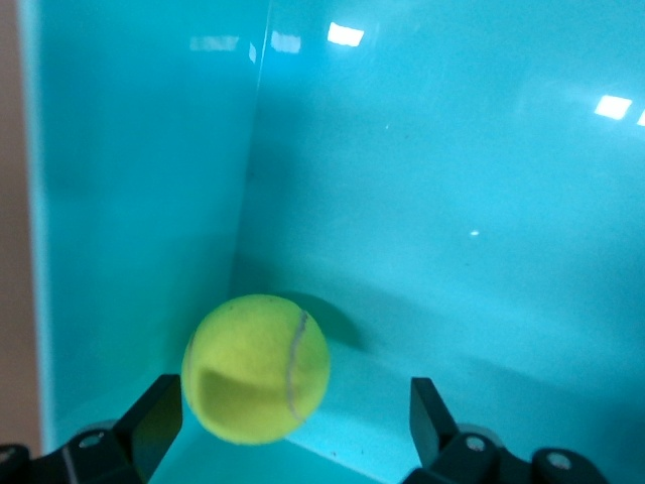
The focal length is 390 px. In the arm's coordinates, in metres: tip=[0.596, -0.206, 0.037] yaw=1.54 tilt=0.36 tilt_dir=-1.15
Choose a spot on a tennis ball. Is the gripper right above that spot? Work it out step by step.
Tennis ball: pixel (256, 358)
Where the gripper would land: (299, 385)
Offset right in the picture ≈ -0.015 m
Offset up in the picture ≈ 0.014 m
Picture right, in the arm's axes = (cos(yaw), sin(yaw)) = (cos(1.54), sin(1.54)) = (0.031, 1.000)
Picture up, in the arm's axes = (-sin(yaw), cos(yaw)) = (-1.000, 0.031)
Move = offset right × picture right + offset up × picture up = -0.015 × (0.031, 1.000) + 0.014 × (-1.000, 0.031) = (-0.014, -0.015) m
New position = tip + move = (0.596, -0.206) + (-0.014, -0.015) = (0.582, -0.221) m
Length of the move = √((-0.014)² + (-0.015)²) = 0.021 m
Lined up (within 0.02 m)? 0.021 ≥ 0.02, so no
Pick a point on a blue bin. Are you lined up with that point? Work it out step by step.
Blue bin: pixel (419, 170)
Where the gripper would land: (299, 385)
Offset right in the picture ≈ 0.041 m
Offset up in the picture ≈ 0.087 m
Picture right, in the arm's axes = (cos(yaw), sin(yaw)) = (cos(1.54), sin(1.54)) = (0.031, 1.000)
Picture up, in the arm's axes = (-sin(yaw), cos(yaw)) = (-1.000, 0.031)
Move = offset right × picture right + offset up × picture up = 0.041 × (0.031, 1.000) + 0.087 × (-1.000, 0.031) = (-0.086, 0.044) m
New position = tip + move = (0.596, -0.206) + (-0.086, 0.044) = (0.510, -0.162) m
Length of the move = √((-0.086)² + 0.044²) = 0.097 m
Lined up (within 0.02 m)? 0.097 ≥ 0.02, so no
